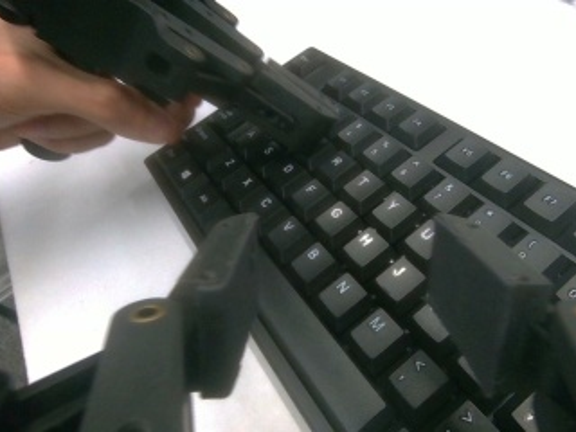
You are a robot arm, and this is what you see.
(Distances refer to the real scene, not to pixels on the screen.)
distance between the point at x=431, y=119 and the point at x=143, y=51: 123 millimeters
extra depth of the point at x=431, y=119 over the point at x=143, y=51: 38 millimeters
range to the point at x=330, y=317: 140 millimeters
